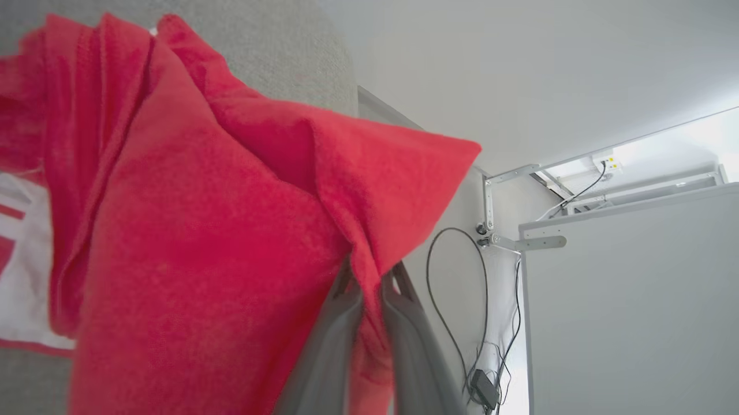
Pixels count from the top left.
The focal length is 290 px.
the spot at (275, 66) depth	25 centimeters
direct distance the spot at (275, 66)–the spot at (55, 365)	24 centimeters
camera depth of the spot at (315, 91)	29 centimeters
nearer the camera, the spot at (241, 36) or the spot at (55, 365)	the spot at (55, 365)
the spot at (56, 376) camera range	12 centimeters
depth reading for the spot at (336, 78)	32 centimeters
the spot at (311, 65) z distance from camera	28 centimeters
